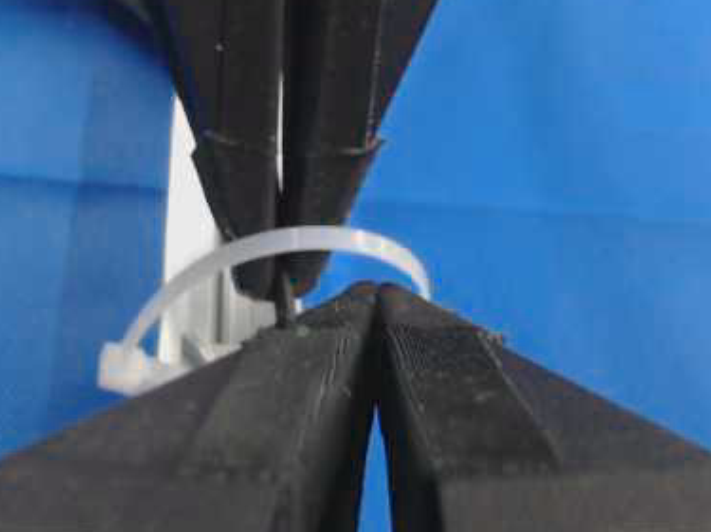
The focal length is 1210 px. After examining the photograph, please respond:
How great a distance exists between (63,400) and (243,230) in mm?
80

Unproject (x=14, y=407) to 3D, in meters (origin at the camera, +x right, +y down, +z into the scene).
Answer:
(-0.073, 0.030, 0.257)

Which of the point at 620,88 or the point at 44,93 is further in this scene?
the point at 620,88

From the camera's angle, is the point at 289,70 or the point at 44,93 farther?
the point at 44,93

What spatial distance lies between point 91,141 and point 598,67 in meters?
0.152

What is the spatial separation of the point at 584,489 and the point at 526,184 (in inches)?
10.16

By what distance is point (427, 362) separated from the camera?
10.7 centimetres

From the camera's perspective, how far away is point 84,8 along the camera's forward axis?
34.0cm

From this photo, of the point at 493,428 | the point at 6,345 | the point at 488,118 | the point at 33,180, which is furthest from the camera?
the point at 488,118

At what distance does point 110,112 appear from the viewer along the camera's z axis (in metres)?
0.317

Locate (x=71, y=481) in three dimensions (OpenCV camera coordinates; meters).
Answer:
(-0.017, 0.013, 0.072)

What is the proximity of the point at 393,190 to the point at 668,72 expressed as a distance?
106 millimetres

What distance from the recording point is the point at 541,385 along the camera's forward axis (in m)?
0.098

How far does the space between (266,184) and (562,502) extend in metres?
0.136

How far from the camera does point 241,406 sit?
91mm

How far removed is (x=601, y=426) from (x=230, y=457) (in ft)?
0.086

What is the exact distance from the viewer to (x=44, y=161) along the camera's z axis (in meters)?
0.302

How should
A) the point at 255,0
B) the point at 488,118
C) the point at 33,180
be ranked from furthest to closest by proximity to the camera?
the point at 488,118 > the point at 33,180 > the point at 255,0

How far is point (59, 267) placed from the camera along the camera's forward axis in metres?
0.282

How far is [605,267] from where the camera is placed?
31.0 cm

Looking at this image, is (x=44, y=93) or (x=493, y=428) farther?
(x=44, y=93)

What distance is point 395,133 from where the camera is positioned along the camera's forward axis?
33.0 cm

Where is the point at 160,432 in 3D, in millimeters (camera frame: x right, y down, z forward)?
(-14, 12, 84)
